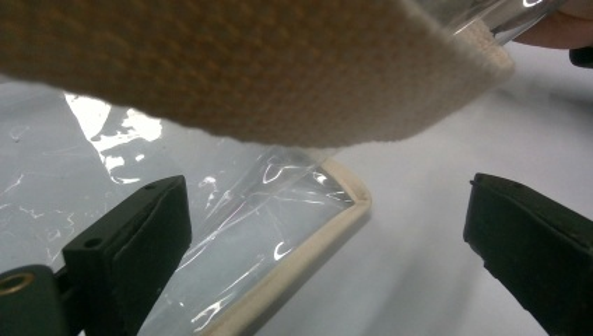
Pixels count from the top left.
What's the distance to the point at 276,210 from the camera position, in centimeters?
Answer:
16.5 centimeters
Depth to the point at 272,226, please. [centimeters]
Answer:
15.8 centimeters
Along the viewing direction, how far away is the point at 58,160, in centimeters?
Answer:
17.2 centimeters
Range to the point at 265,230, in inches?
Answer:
6.1 inches
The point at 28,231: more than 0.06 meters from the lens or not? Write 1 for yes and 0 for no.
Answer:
1
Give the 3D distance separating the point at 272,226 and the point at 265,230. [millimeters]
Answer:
4 millimeters
